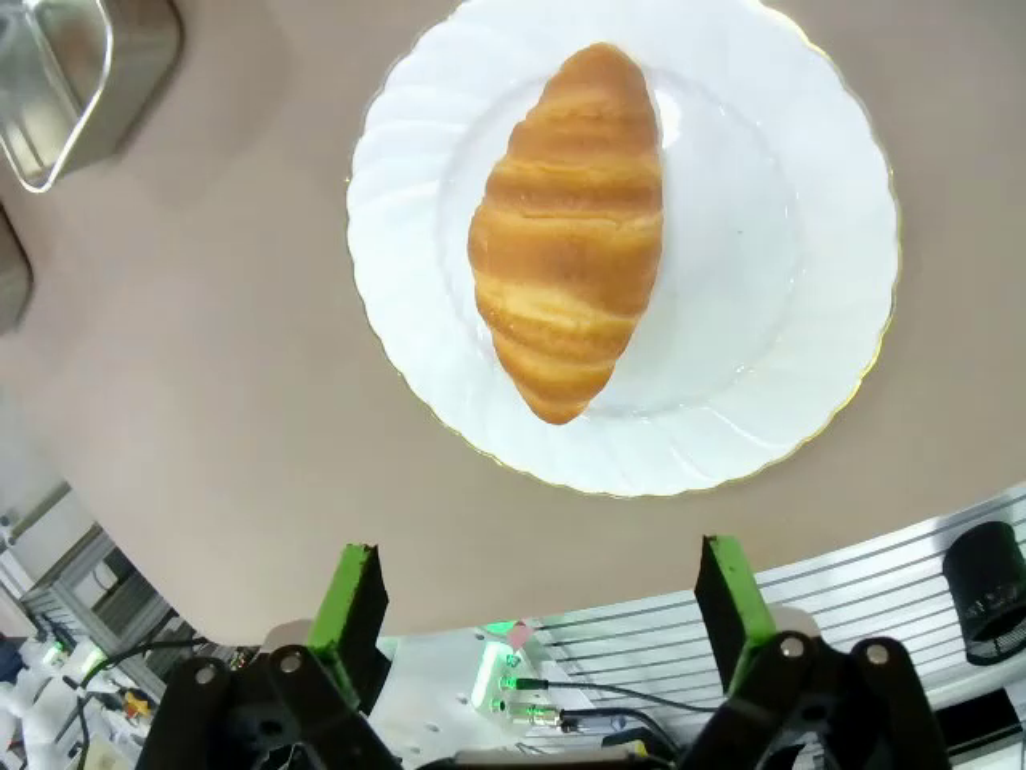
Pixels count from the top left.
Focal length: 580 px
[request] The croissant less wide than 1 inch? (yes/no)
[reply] no
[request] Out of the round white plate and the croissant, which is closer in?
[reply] the croissant
